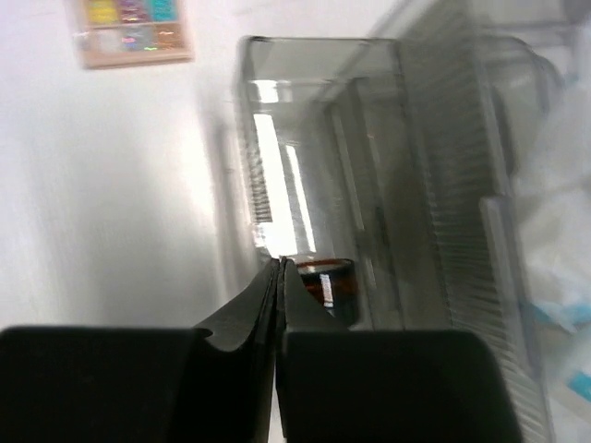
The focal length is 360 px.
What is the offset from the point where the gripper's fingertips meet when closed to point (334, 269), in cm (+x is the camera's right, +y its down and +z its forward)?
(2.6, 0.5, 3.0)

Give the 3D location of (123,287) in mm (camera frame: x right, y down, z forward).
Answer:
(-118, 41, 246)

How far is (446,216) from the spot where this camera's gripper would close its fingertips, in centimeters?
8.3

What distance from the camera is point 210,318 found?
8.7 centimetres

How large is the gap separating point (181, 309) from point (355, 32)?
25.5 cm

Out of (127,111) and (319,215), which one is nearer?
(127,111)

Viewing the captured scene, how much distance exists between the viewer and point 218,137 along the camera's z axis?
0.863 ft

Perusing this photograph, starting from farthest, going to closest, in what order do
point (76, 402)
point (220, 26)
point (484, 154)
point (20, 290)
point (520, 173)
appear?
1. point (220, 26)
2. point (20, 290)
3. point (520, 173)
4. point (484, 154)
5. point (76, 402)

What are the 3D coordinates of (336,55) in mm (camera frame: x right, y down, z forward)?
(22, -92, 192)

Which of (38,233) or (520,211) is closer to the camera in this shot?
(520,211)

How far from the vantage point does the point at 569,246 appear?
136 millimetres

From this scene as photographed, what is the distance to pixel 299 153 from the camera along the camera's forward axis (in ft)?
0.916

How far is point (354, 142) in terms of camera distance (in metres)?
0.248

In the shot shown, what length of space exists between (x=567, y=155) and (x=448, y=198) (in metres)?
0.053

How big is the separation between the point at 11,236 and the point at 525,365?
0.946ft

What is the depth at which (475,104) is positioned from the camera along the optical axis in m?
0.138

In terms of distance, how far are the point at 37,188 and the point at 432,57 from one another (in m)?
0.244

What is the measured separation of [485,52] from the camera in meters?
0.134

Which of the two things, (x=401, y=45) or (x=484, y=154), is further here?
(x=401, y=45)

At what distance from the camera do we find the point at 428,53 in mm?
156

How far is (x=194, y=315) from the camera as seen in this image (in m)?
0.258

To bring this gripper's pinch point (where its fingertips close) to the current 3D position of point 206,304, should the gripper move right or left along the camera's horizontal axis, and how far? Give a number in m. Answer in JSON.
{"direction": "left", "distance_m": 0.058}

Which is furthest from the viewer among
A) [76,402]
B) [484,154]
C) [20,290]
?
[20,290]

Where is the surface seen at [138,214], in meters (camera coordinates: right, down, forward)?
(-0.109, -0.009, 0.248)

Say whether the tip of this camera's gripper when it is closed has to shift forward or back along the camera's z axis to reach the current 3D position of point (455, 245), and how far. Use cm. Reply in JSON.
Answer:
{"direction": "forward", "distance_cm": 1.9}

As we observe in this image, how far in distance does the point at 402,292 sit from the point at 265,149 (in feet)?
0.462

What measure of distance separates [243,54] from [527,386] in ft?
0.610
